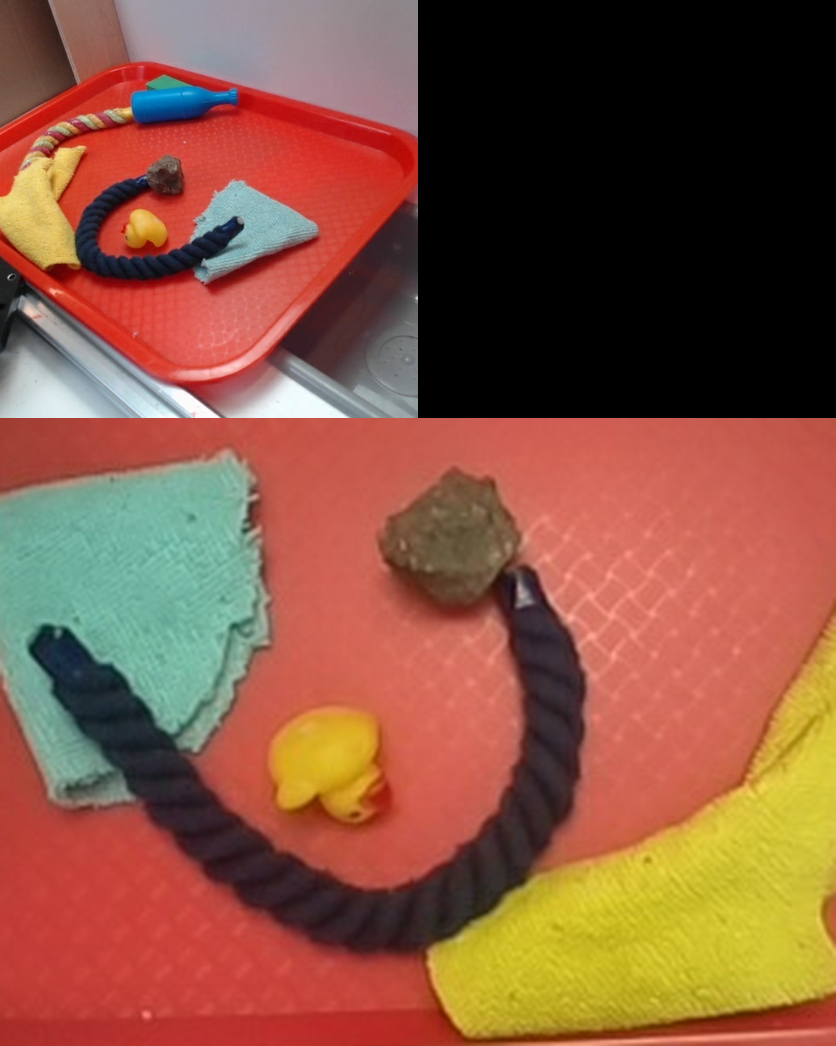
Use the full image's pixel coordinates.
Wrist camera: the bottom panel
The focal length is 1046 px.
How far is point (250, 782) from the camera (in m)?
0.296
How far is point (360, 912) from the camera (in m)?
0.286
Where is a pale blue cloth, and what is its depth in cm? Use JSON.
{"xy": [127, 577], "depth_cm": 29.5}
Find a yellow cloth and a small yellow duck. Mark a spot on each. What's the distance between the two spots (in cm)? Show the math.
Yellow cloth: pixel (695, 876), depth ≈ 27.6 cm
Small yellow duck: pixel (326, 769), depth ≈ 28.7 cm
Difference across the image ≈ 10.4 cm
Depth difference = 28.7 − 27.6 = 1.1 cm
Distance = √(difference across the image² + depth difference²) = √(10.4² + 1.1²) = 10.5 cm
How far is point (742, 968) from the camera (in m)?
0.278
